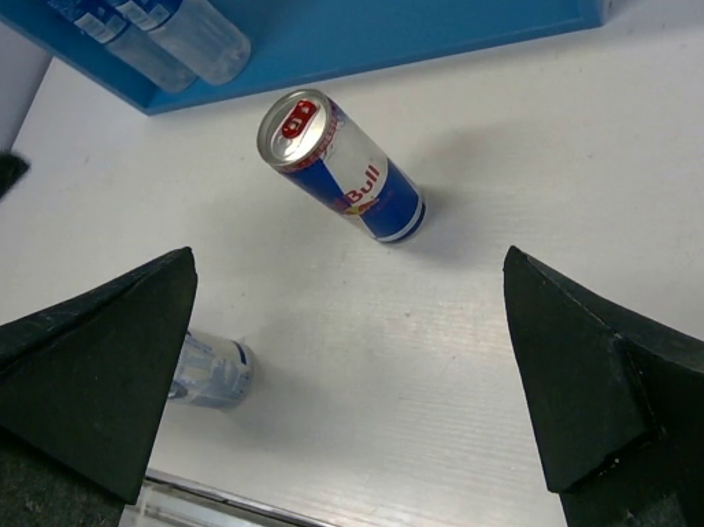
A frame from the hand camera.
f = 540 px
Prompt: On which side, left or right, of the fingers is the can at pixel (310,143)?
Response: left

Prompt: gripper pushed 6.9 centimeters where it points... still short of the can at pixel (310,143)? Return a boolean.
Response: true

